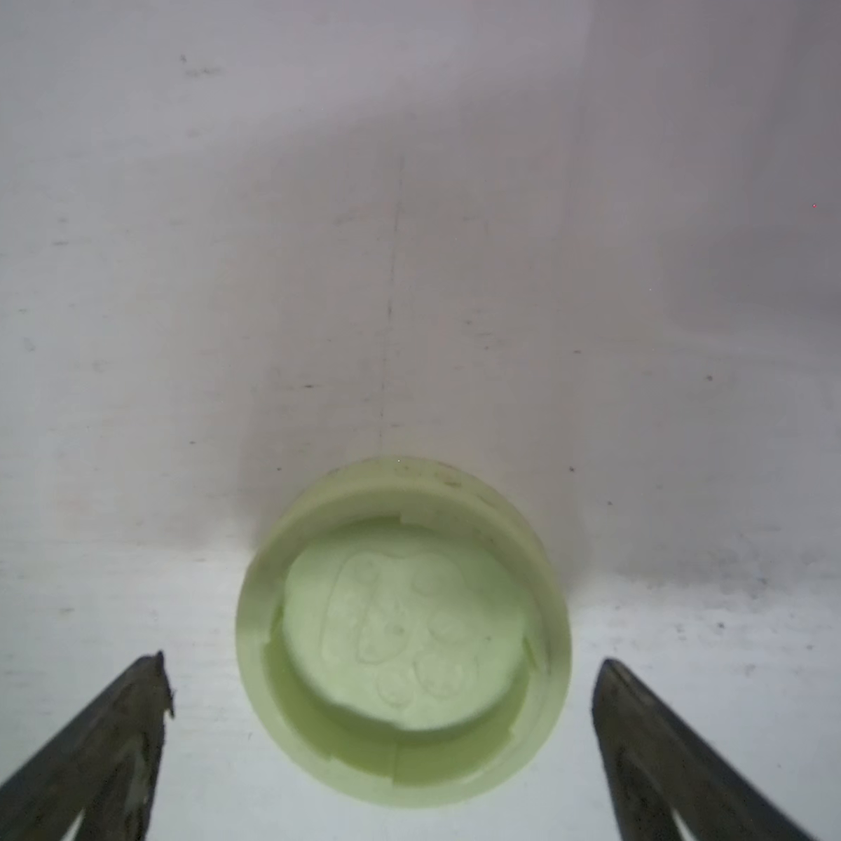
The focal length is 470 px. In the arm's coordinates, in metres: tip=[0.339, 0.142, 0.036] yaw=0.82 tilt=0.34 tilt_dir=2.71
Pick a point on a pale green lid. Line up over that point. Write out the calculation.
Pale green lid: at (404, 633)
Going straight down, the gripper lands at: (389, 620)
Gap right in the picture: about 0.004 m
Gap up in the picture: about -0.003 m
Picture right, in the arm's axes = (cos(yaw), sin(yaw)) = (cos(0.82), sin(0.82)) = (0.682, 0.731)
Picture up, in the arm's axes = (-sin(yaw), cos(yaw)) = (-0.731, 0.682)
Move = gap right * picture right + gap up * picture up = 0.004 * (0.682, 0.731) + (-0.003) * (-0.731, 0.682) = (0.005, 0.001) m
New position = tip + move = (0.339, 0.142) + (0.005, 0.001) = (0.344, 0.143) m
Length of the move = sqrt(0.005^2 + 0.001^2) = 0.005 m
Lined up before moving (within 0.02 m)? 0.005 < 0.02, so yes
